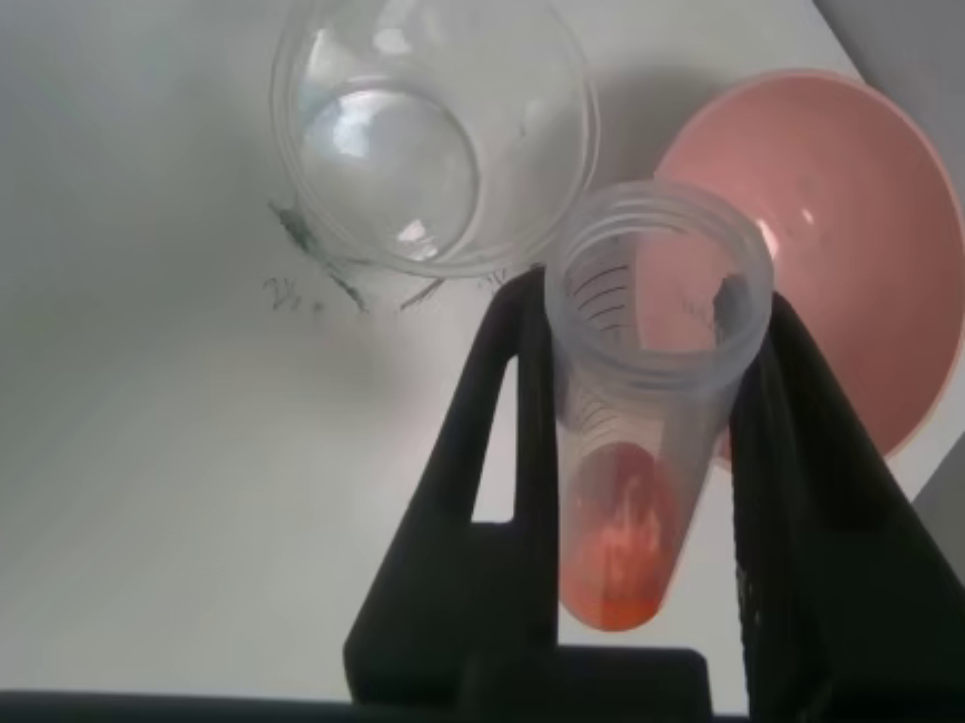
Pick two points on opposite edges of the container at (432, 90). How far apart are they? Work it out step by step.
Actual size: about 12.5 cm
Opposite edges: (272, 87), (597, 141)
Size in the image = sqrt((597 - 272)^2 + (141 - 87)^2) = 329 px
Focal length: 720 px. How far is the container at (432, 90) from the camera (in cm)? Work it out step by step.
Distance = focal length * actual size / size in the image = 720 * 12.5 / 329 = 27.4 cm
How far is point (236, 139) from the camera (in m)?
0.251
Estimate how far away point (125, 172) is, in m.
0.239
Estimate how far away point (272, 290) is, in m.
0.257
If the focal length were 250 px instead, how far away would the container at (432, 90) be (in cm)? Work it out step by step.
Distance = focal length * actual size / size in the image = 250 * 12.5 / 329 = 9.5 cm
